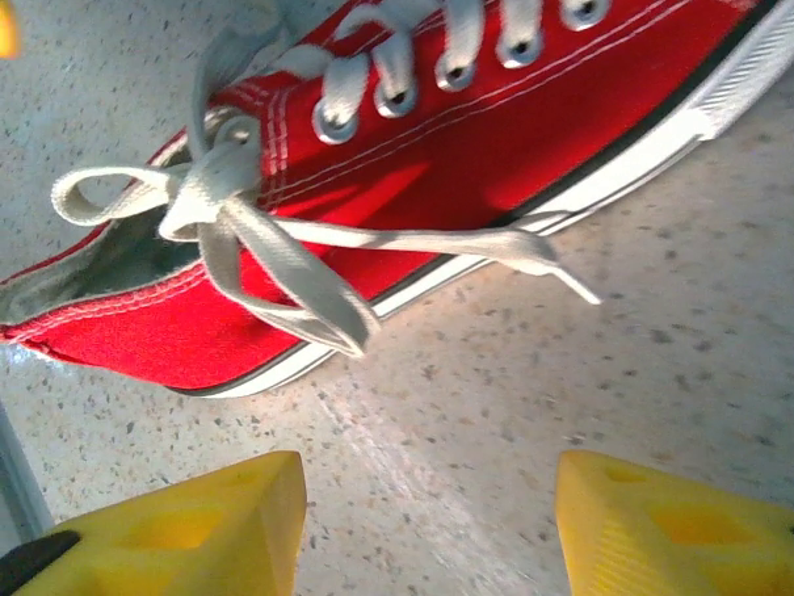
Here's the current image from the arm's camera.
If this image is rotated 90 degrees clockwise, would the sole end up below or above the gripper? -> below
To swap the places of the sole and the shoe, which way in the image must the shoe move, left or right? -> right
